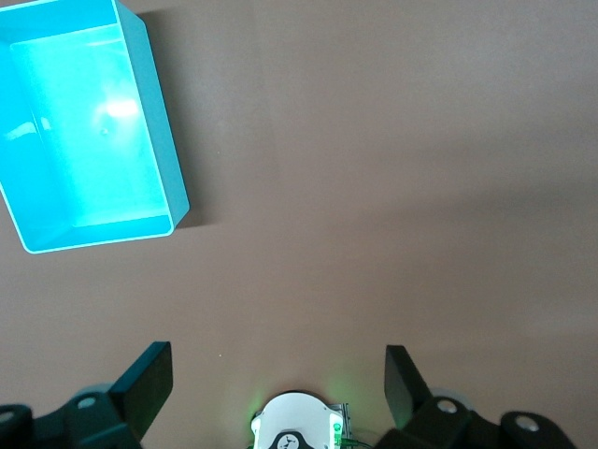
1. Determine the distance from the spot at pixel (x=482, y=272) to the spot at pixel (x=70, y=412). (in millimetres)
654 millimetres
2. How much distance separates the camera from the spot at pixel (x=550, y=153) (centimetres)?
56.8 centimetres
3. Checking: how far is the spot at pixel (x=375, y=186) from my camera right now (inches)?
23.5 inches
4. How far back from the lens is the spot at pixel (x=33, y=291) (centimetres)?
68.2 centimetres
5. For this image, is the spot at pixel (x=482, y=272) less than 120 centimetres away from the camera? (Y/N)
Y
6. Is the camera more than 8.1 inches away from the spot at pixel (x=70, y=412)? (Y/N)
N
